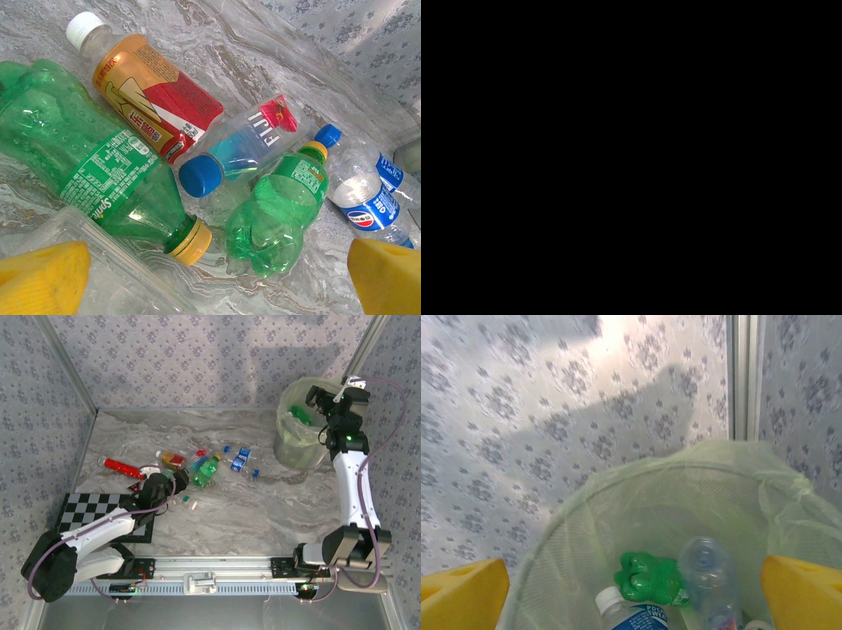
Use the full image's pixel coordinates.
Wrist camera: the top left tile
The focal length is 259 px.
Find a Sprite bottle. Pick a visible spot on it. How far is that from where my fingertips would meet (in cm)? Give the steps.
Where the fingertips would meet: pixel (217, 254), depth ≈ 9.3 cm
Sprite bottle: pixel (100, 158), depth ≈ 14.0 cm
Ahead = object depth − fingertip depth = 14.0 − 9.3 = 4.7 cm
Right of the fingertips ≈ -6.4 cm
Down from the fingertips ≈ -3.5 cm
Straight-line distance = √(ahead² + right² + down²) = √(4.7² + (-6.4)² + (-3.5)²) = 8.7 cm
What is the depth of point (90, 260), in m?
0.096
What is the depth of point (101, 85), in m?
0.190
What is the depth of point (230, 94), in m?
0.308
